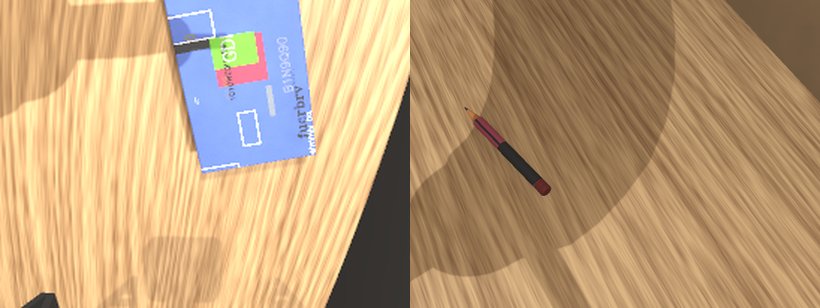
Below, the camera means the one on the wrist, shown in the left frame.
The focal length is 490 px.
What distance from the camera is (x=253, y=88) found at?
1.159 ft

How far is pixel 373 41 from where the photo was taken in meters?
0.38

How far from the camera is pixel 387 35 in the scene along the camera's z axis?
0.38 m

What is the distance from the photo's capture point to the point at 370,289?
683 mm

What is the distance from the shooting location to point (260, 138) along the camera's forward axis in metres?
0.37

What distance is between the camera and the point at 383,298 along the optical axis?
0.63 meters
